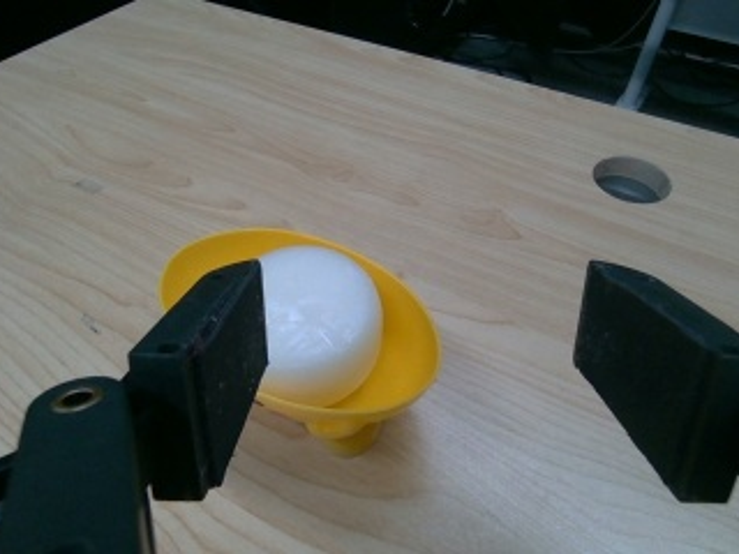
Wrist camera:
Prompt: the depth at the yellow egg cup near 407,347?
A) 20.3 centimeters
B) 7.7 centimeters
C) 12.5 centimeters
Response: A

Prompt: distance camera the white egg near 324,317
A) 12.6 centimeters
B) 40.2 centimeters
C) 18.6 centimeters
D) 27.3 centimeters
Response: C

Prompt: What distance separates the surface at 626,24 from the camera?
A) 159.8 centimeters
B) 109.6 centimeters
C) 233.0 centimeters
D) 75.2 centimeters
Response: A

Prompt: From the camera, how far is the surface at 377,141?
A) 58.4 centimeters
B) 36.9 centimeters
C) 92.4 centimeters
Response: B

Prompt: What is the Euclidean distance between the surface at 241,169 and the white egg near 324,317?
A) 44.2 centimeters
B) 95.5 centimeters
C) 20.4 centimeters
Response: C

